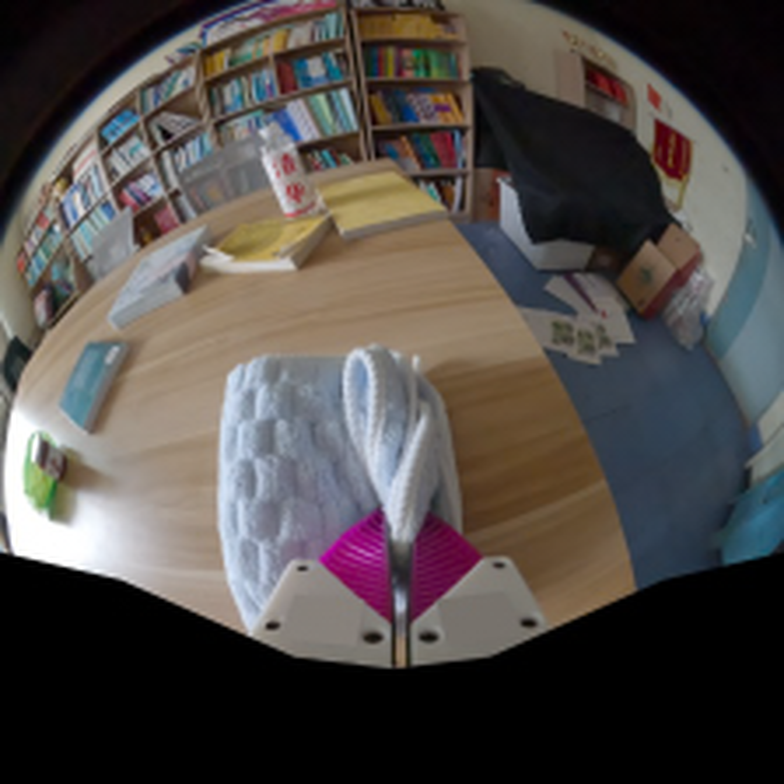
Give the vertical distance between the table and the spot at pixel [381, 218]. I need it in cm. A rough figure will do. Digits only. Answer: 2
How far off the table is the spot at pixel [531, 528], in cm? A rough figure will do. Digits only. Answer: 0
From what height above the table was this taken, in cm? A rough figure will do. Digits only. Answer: 24
